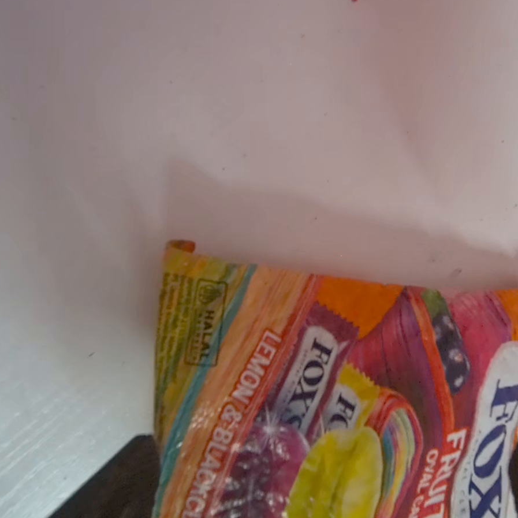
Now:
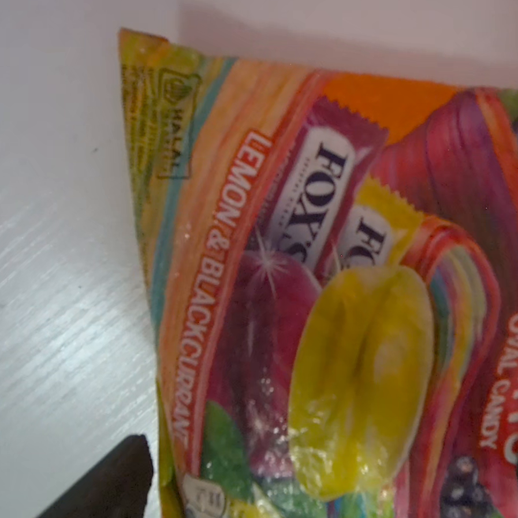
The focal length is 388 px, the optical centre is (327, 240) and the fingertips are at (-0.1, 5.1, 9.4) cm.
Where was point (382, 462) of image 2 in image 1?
out of view
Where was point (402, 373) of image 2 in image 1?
[359, 507]
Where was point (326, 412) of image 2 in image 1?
out of view
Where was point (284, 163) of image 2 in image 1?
[290, 355]
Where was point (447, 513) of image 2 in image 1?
out of view
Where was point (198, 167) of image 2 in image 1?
[223, 357]
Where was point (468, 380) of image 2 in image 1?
[398, 501]
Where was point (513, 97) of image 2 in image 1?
[431, 299]
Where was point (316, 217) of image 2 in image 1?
[309, 394]
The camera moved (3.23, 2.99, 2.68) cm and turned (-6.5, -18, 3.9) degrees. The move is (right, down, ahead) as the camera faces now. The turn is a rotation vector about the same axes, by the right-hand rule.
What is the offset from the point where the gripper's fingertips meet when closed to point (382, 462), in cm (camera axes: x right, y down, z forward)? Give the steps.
Match in image 1: out of view, so can't triangulate
Depth ≈ 8.7 cm
Right of the camera ≈ 1.2 cm
Down from the camera ≈ 4.7 cm
From the fingertips = (right, down, depth) - fingertips = (1.2, 4.7, 8.7) - (-0.1, 5.1, 9.4) = (1.3, -0.4, -0.7) cm
Would the fingertips close on that exact spot? yes
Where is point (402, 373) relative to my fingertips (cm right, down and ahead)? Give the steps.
Match in image 1: (359, 507)
Lens distortion: small
Without the rotation = (359, 507) rotated by (6.5, 18, -3.9) degrees = (500, 458)
Parallax in x = 500 - 402 = 98 px
Pixels from centre = 500 - 327 = 173 px
Depth = (focal length · move right - pixels from centre · move ahead) / parallax = (388 · 3.23 - 173 · 2.68) / 98 = (1253.24 - 463.64) / 98 = 789.6 / 98 = 8.1 cm
Right of the camera ≈ 1.5 cm
Down from the camera ≈ 2.6 cm
From the fingertips = (right, down, depth) - fingertips = (1.5, 2.6, 8.1) - (-0.1, 5.1, 9.4) = (1.6, -2.5, -1.3) cm
Would the fingertips close on that exact spot? no
